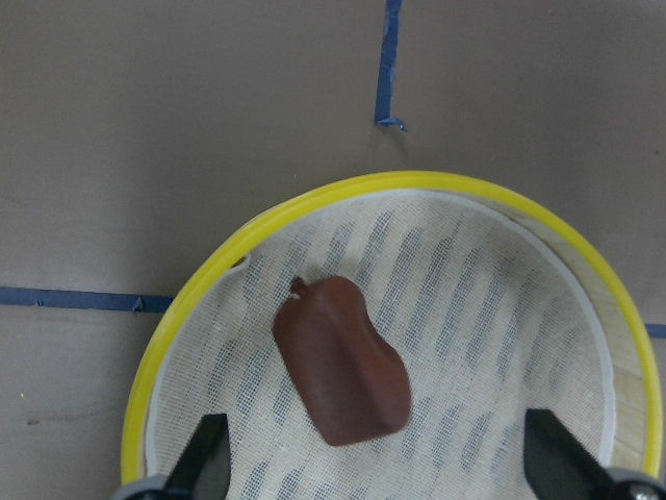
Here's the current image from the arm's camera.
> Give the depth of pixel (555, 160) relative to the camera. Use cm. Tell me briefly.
Looking through the camera, pixel (555, 160) is about 32.5cm away.
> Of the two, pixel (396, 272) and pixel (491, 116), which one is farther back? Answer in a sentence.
Comparing pixel (491, 116) and pixel (396, 272), the more distant object is pixel (491, 116).
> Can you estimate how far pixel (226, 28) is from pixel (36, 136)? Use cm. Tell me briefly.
Measured point to point, pixel (36, 136) and pixel (226, 28) are 12.4cm apart.
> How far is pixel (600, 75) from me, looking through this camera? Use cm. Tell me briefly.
The range from the camera to pixel (600, 75) is 32.7cm.
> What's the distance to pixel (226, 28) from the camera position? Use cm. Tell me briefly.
The range from the camera to pixel (226, 28) is 28.5cm.
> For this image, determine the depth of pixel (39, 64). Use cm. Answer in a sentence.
As far as I can tell, pixel (39, 64) is 26.9cm from the camera.
